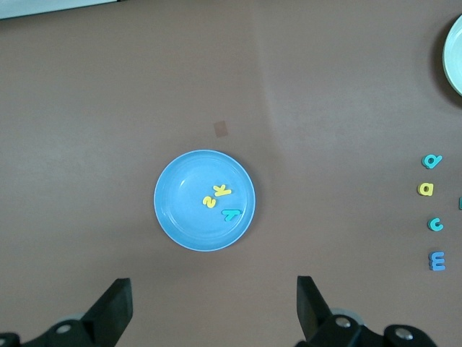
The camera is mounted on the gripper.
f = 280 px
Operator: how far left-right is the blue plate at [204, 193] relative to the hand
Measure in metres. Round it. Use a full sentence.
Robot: Lining my fingers up with the blue plate at [204, 193] takes a sideways move of 0.05 m to the left.
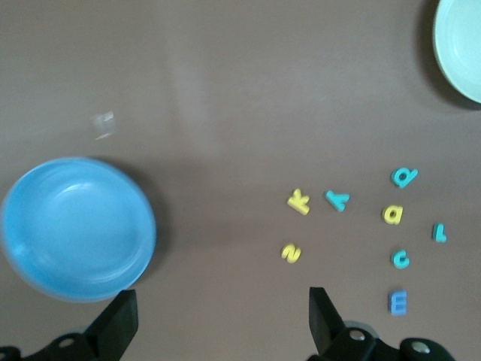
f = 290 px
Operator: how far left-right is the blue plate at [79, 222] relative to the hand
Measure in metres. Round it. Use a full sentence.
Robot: Lining my fingers up with the blue plate at [79, 222] takes a sideways move of 0.22 m to the left.
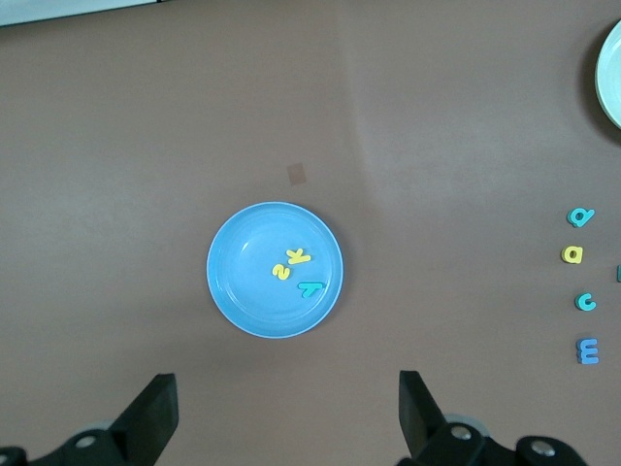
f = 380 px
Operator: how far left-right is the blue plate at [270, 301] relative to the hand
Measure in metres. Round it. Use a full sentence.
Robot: Lining my fingers up with the blue plate at [270, 301] takes a sideways move of 0.06 m to the left.
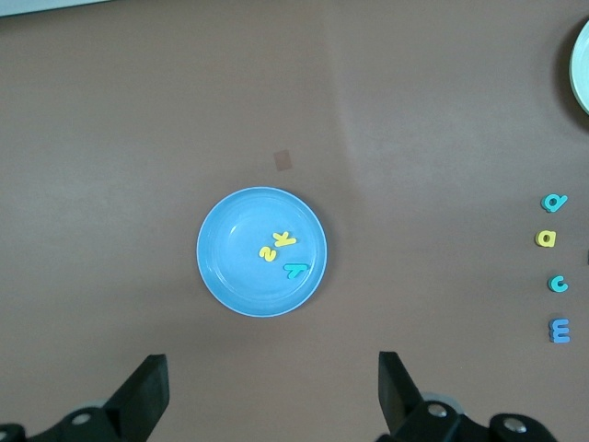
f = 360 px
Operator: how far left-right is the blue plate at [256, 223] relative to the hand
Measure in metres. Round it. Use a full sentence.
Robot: Lining my fingers up with the blue plate at [256, 223] takes a sideways move of 0.05 m to the left.
